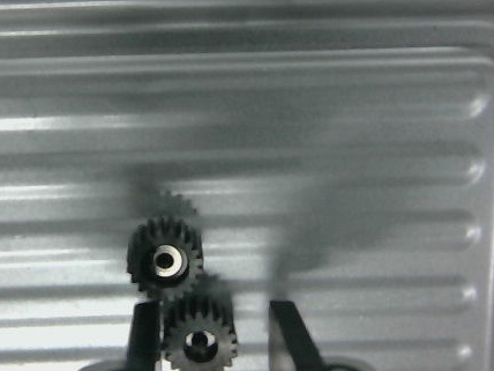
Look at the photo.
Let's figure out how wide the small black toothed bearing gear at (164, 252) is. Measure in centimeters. 2.1
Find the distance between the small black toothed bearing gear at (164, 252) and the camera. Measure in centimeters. 14.6
